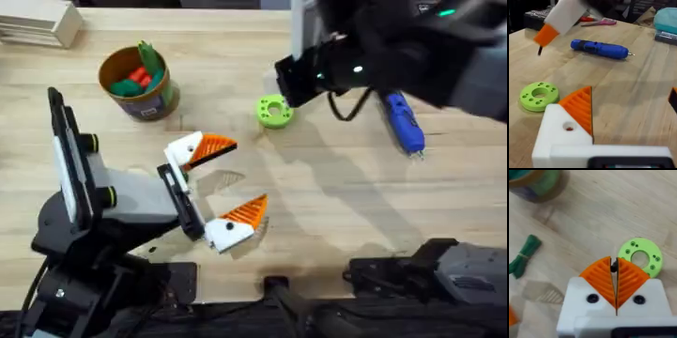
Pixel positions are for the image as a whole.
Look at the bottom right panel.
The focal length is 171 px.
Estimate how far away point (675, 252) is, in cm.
35.8
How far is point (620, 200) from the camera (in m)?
0.382
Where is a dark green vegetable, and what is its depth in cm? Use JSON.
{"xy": [523, 256], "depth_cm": 36.1}
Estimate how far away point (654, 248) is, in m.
0.342
